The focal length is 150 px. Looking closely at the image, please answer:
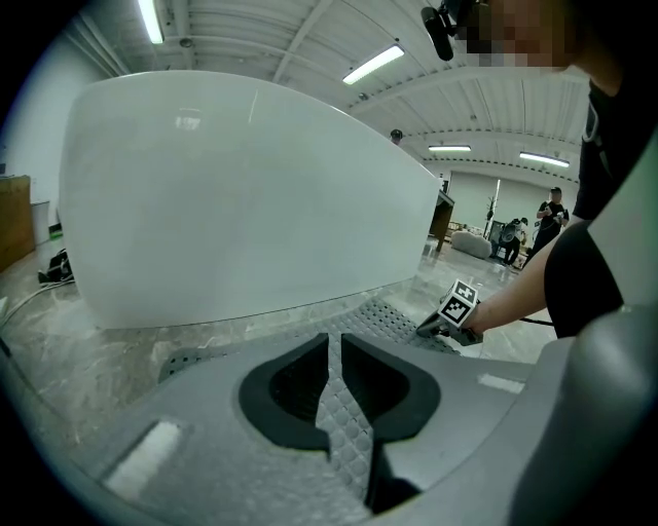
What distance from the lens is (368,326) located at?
1.420ft

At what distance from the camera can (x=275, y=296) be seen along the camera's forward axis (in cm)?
41.5

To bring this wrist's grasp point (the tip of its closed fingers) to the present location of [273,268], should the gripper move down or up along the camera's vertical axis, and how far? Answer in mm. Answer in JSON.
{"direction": "up", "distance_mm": 32}

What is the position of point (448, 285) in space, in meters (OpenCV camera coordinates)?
(0.758, 0.159, 0.858)

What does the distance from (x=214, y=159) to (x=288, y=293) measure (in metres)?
0.37

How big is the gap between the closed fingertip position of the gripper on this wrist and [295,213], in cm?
31.7

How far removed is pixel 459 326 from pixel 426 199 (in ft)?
2.00

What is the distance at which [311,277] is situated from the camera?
0.46 m

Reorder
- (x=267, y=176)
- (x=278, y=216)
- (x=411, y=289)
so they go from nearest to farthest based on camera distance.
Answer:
(x=267, y=176) < (x=278, y=216) < (x=411, y=289)

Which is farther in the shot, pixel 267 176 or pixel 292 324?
pixel 292 324

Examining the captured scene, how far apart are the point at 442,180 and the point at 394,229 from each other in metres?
1.50

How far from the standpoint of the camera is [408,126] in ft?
10.19

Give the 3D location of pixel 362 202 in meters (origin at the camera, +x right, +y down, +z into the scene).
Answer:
(0.097, -0.178, 0.457)

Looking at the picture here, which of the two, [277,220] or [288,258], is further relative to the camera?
[288,258]

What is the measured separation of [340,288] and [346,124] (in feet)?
1.65

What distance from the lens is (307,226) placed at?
393 millimetres

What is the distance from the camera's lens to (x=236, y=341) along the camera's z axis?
1.000 ft

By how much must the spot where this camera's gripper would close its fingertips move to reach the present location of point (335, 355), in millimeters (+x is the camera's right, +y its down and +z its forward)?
(3, 163, 209)

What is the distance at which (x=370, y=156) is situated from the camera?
16.01 inches

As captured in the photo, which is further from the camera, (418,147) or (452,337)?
(418,147)

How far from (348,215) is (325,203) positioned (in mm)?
85

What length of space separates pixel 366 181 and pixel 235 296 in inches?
19.14

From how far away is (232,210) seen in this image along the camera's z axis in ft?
0.94

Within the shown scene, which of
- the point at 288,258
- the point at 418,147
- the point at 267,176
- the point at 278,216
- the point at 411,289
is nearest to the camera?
the point at 267,176

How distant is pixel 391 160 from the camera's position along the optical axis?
0.45m

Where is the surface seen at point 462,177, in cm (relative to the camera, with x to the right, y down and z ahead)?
(460.2, -293.4, 411.2)

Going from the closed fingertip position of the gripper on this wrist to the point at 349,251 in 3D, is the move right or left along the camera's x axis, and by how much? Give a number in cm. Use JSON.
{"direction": "right", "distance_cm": 5.1}
